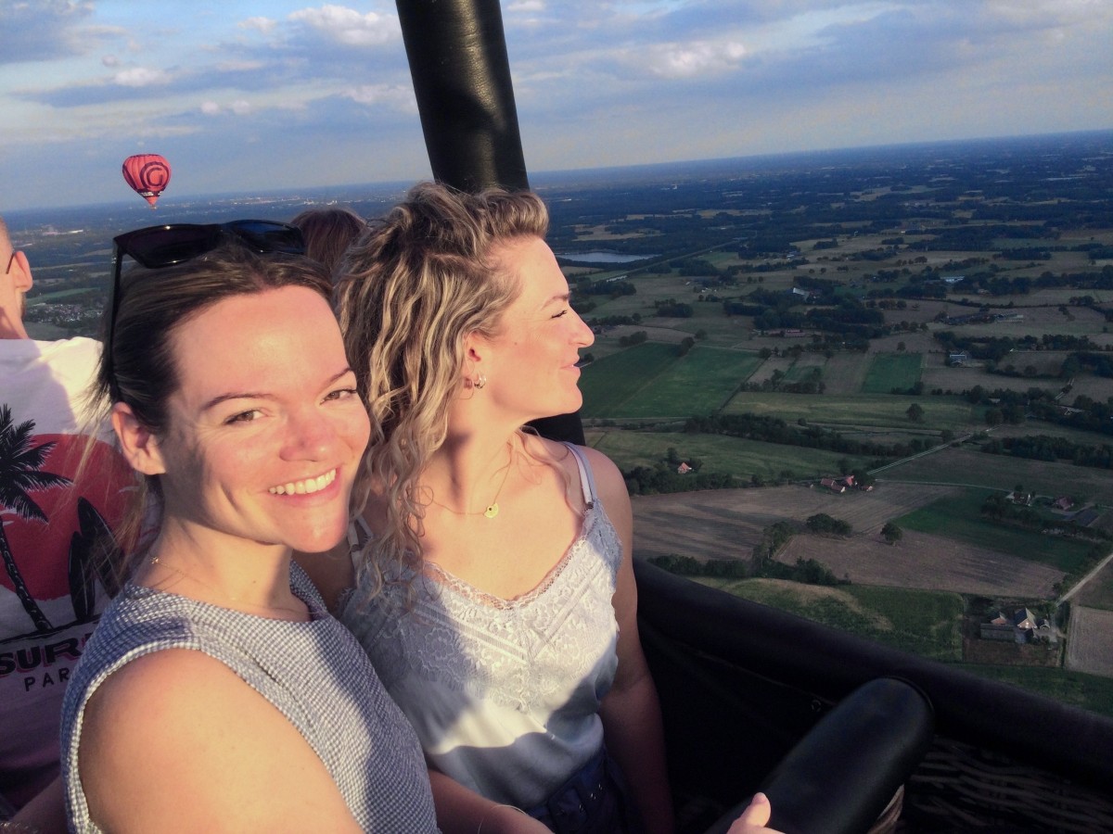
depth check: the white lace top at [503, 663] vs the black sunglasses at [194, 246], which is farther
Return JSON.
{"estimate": "white lace top"}
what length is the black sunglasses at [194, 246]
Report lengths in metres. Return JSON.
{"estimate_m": 0.136}
